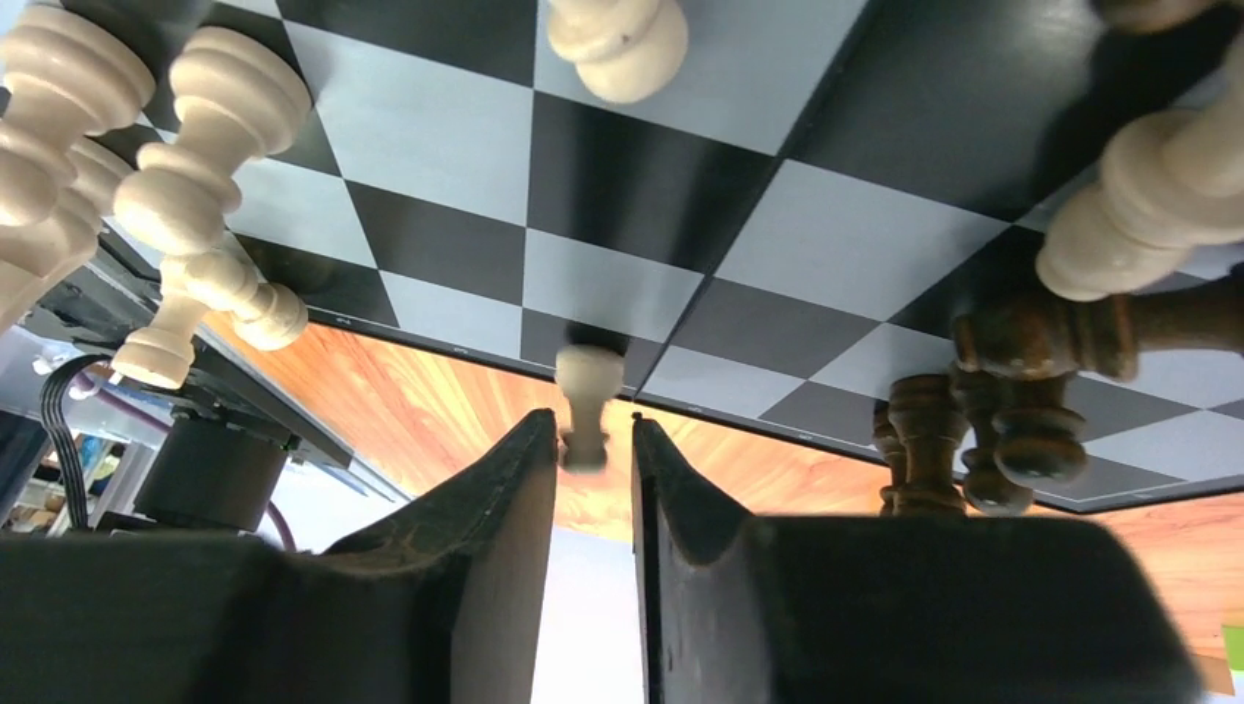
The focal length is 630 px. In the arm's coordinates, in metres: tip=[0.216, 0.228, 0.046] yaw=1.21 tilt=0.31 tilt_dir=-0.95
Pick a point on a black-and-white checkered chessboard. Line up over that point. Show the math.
Black-and-white checkered chessboard: pixel (762, 223)
Where the gripper would land: (603, 363)
Error right in the picture ≈ 0.027 m
Error up in the picture ≈ 0.066 m
Picture right, in the arm's axes = (cos(yaw), sin(yaw)) = (cos(1.21), sin(1.21)) = (0.353, 0.936)
Picture up, in the arm's axes = (-sin(yaw), cos(yaw)) = (-0.936, 0.353)
Move = error right * picture right + error up * picture up = 0.027 * (0.353, 0.936) + 0.066 * (-0.936, 0.353) = (-0.052, 0.049) m
Target = tip + move = (0.216, 0.228) + (-0.052, 0.049) = (0.164, 0.277) m
Length of the move = sqrt((-0.052)^2 + 0.049^2) = 0.071 m
Lined up to begin with (within 0.02 m)? 0.071 >= 0.02, so no
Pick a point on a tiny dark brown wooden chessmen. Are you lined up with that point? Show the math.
Tiny dark brown wooden chessmen: pixel (930, 424)
Where the gripper would land: (603, 363)
Error right in the picture ≈ 0.069 m
Error up in the picture ≈ 0.023 m, after correcting for the viewing angle (in raw pixels, the point is below the landing spot)
Picture right, in the arm's axes = (cos(yaw), sin(yaw)) = (cos(1.21), sin(1.21)) = (0.353, 0.936)
Picture up, in the arm's axes = (-sin(yaw), cos(yaw)) = (-0.936, 0.353)
Move = error right * picture right + error up * picture up = 0.069 * (0.353, 0.936) + 0.023 * (-0.936, 0.353) = (0.003, 0.073) m
Target = tip + move = (0.216, 0.228) + (0.003, 0.073) = (0.219, 0.301) m
Length of the move = sqrt(0.003^2 + 0.073^2) = 0.073 m
Lined up (within 0.02 m)? 0.073 >= 0.02, so no
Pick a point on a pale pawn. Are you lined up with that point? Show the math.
Pale pawn: pixel (239, 91)
Where the gripper would land: (603, 363)
Error right in the picture ≈ -0.042 m
Error up in the picture ≈ 0.086 m
Picture right, in the arm's axes = (cos(yaw), sin(yaw)) = (cos(1.21), sin(1.21)) = (0.353, 0.936)
Picture up, in the arm's axes = (-sin(yaw), cos(yaw)) = (-0.936, 0.353)
Move = error right * picture right + error up * picture up = -0.042 * (0.353, 0.936) + 0.086 * (-0.936, 0.353) = (-0.095, -0.009) m
Target = tip + move = (0.216, 0.228) + (-0.095, -0.009) = (0.121, 0.219) m
Length of the move = sqrt((-0.095)^2 + (-0.009)^2) = 0.095 m
Lined up (within 0.02 m)? 0.095 >= 0.02, so no
